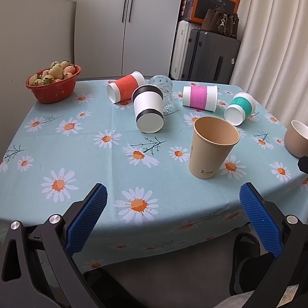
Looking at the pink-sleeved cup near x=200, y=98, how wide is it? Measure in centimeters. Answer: 6 cm
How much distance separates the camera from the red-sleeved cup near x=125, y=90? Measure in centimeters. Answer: 40 cm
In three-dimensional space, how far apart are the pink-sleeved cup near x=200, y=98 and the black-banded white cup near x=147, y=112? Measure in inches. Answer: 7 in
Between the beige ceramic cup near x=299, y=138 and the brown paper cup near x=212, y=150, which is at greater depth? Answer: the beige ceramic cup
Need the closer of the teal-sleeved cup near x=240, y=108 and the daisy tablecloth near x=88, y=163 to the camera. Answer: the daisy tablecloth
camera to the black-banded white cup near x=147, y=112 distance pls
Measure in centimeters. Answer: 31 cm
